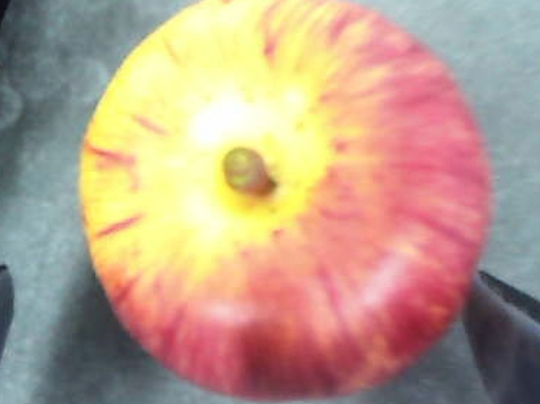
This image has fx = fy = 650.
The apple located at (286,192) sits 4.1 cm from the gripper's fingertips.
